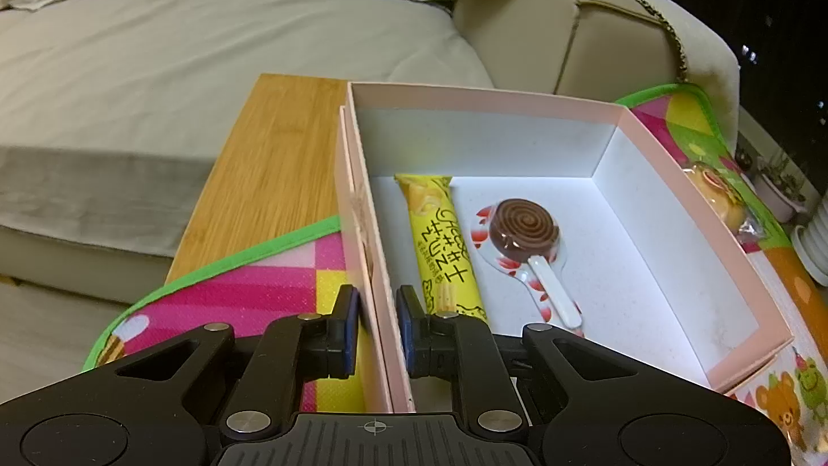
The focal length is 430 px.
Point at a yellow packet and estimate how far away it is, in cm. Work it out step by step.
Position in the image: (443, 259)
Endpoints: (416, 254), (464, 242)
Apparent size = √((464 - 416)² + (254 - 242)²) = 49 px
True size ≈ 2.4 cm
Depth = focal length · true size / apparent size = 430 · 2.4 / 49 = 21.1 cm
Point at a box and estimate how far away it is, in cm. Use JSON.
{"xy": [668, 290], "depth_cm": 20.4}
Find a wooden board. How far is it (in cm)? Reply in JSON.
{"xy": [269, 185], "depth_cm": 25.6}
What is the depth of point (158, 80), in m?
0.465
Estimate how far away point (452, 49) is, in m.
0.627
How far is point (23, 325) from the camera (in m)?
0.561
